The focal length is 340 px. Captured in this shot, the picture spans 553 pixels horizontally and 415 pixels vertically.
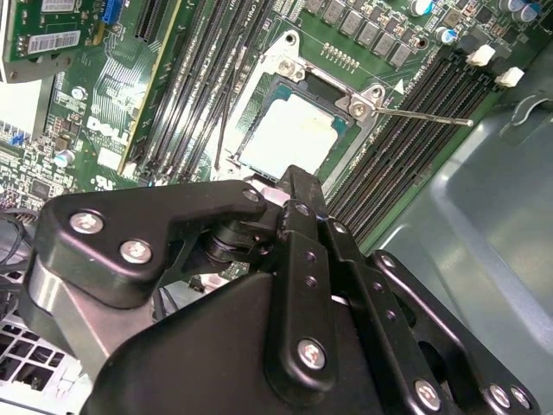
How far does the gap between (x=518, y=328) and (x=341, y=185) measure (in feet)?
0.40

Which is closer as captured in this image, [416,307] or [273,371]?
[273,371]

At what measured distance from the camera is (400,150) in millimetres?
208

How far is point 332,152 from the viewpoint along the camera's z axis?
0.21 m

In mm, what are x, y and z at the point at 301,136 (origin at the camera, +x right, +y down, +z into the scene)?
(16, -41, 201)

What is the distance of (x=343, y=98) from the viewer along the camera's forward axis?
19.5cm

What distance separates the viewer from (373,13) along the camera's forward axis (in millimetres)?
175

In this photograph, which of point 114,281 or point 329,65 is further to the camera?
point 329,65

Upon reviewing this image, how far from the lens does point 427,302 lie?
10.6 centimetres

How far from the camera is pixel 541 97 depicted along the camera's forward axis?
17.2 centimetres

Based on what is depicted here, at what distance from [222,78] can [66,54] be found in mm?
76

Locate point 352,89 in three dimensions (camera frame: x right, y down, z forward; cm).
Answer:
(4.4, -6.6, 19.4)

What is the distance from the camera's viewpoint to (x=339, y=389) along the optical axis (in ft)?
0.22

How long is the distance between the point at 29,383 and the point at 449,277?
271 millimetres

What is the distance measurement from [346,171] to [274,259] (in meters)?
0.14

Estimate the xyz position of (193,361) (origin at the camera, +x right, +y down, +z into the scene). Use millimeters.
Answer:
(-14, 27, 58)

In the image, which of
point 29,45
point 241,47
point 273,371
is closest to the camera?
point 273,371

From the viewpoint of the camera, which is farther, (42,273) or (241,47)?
(241,47)

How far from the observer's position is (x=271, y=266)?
3.73 inches

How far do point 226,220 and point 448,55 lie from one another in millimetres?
149

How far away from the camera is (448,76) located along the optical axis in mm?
186

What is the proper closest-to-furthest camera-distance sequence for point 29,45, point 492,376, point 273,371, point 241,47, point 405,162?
point 273,371, point 492,376, point 29,45, point 241,47, point 405,162

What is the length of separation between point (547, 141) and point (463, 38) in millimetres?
64
